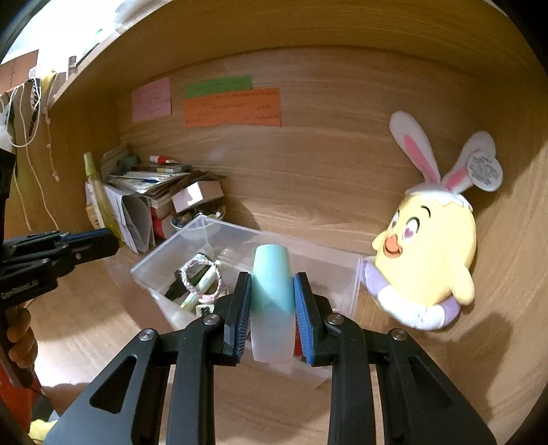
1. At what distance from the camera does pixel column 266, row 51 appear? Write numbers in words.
ten inches
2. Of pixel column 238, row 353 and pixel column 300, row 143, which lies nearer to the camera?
pixel column 238, row 353
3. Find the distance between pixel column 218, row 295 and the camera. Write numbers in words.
ten inches
